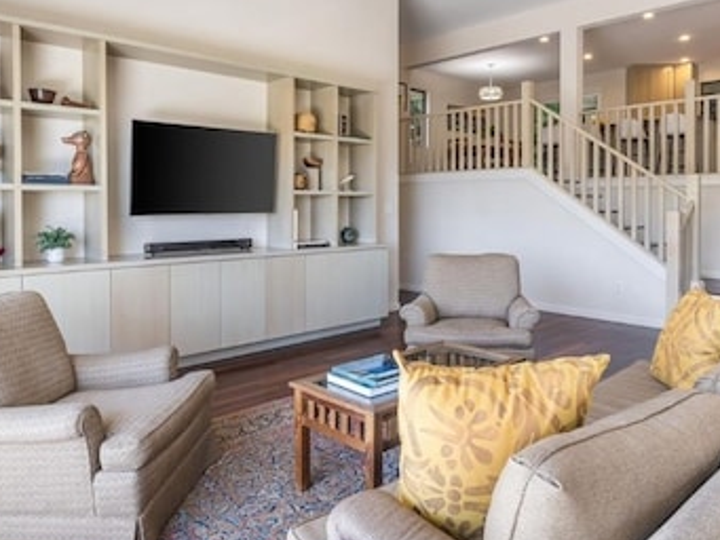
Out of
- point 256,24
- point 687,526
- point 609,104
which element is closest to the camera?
point 687,526

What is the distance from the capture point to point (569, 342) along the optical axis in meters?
5.09

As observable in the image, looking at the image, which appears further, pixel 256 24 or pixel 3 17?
pixel 256 24

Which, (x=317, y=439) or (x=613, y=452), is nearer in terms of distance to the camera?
(x=613, y=452)

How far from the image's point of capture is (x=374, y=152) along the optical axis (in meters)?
5.68

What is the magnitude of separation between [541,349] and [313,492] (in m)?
2.85

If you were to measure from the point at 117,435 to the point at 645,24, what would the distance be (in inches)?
316

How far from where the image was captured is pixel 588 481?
994 millimetres

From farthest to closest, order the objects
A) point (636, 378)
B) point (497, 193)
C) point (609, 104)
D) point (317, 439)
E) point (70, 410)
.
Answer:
point (609, 104) > point (497, 193) > point (317, 439) > point (636, 378) > point (70, 410)

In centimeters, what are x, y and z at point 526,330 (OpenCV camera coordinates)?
(108, 37, 377)

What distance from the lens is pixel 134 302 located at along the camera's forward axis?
4.17m

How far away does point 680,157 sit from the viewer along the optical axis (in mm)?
7096

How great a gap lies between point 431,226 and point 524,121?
72.4 inches

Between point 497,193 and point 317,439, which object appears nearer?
point 317,439

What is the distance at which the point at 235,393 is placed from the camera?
3984 mm

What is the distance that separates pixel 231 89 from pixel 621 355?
3882 millimetres

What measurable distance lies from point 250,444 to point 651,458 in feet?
7.88

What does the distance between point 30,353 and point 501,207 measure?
525 cm

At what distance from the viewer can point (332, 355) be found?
4801mm

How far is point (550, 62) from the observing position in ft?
30.9

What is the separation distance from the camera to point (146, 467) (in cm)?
218

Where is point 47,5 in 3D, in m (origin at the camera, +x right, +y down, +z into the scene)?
(-2.10, -1.81, 4.04)

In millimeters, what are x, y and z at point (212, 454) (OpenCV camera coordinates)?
(-672, 843, 2955)
